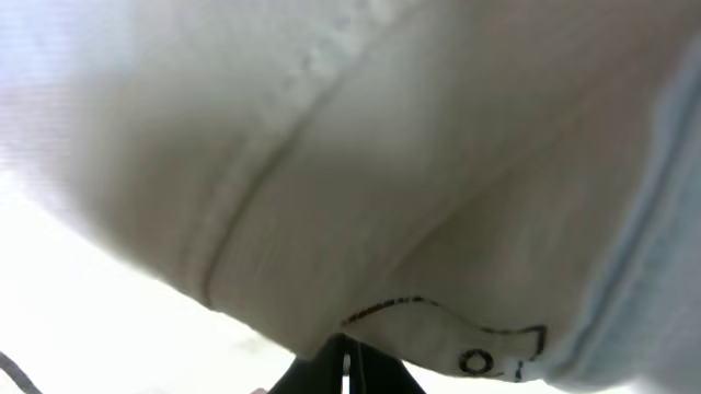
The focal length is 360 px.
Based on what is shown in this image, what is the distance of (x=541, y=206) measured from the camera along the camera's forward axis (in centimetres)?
9.3

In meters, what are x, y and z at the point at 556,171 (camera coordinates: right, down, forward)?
(0.053, -0.006, 0.089)

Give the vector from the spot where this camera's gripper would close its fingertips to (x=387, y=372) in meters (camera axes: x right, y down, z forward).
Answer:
(0.007, -0.006, -0.036)

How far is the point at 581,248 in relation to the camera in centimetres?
9.5

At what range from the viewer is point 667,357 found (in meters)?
0.108

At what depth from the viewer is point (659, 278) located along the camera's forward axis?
0.097 m

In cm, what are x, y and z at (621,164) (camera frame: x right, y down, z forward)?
(6.6, -0.7, 8.5)

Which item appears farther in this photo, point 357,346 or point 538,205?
point 538,205

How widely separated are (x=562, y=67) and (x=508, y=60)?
1.2 centimetres

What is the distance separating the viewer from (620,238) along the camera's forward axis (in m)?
0.091

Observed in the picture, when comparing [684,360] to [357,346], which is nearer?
[357,346]

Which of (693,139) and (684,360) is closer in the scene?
(693,139)

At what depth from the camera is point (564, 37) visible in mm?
74

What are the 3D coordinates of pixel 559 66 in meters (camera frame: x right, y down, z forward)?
(0.046, -0.028, 0.077)

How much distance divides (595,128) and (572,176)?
1.3cm

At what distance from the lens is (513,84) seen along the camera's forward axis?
0.080 metres

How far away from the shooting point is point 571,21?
2.83 inches

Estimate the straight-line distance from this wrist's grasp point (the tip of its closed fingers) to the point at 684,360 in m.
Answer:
0.105

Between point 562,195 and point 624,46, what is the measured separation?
0.036 m

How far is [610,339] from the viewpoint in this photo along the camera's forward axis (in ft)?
0.349

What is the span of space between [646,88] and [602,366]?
0.280 feet

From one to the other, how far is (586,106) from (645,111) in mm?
12

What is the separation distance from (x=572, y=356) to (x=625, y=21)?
0.095 m
